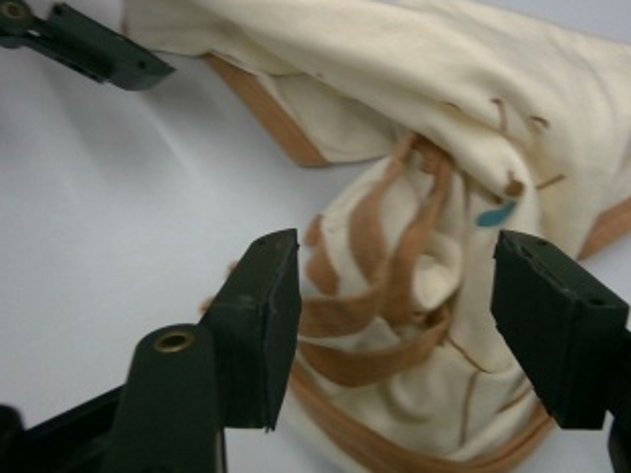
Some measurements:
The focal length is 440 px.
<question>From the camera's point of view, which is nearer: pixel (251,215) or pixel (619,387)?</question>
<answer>pixel (619,387)</answer>
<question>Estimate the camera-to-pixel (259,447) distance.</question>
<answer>14.3 cm</answer>
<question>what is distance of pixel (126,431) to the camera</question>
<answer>5.2 cm</answer>
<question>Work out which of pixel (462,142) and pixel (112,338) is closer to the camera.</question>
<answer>pixel (462,142)</answer>
